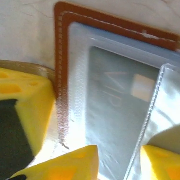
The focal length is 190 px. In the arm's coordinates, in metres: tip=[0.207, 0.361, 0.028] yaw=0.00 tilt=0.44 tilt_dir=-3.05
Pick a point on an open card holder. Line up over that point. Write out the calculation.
Open card holder: pixel (110, 22)
Spot straight below the gripper: (127, 140)
Gap right in the picture: about -0.011 m
Gap up in the picture: about 0.060 m
Picture right, in the arm's axes = (cos(yaw), sin(yaw)) = (cos(0.00), sin(0.00)) = (1.000, 0.000)
Picture up, in the arm's axes = (-sin(yaw), cos(yaw)) = (0.000, 1.000)
Move = gap right * picture right + gap up * picture up = -0.011 * (1.000, 0.000) + 0.060 * (0.000, 1.000) = (-0.011, 0.060) m
Target = tip + move = (0.207, 0.361) + (-0.011, 0.060) = (0.196, 0.421) m
Distance to move = sqrt((-0.011)^2 + 0.060^2) = 0.061 m
Lined up before the move (within 0.02 m)? 0.061 >= 0.02, so no
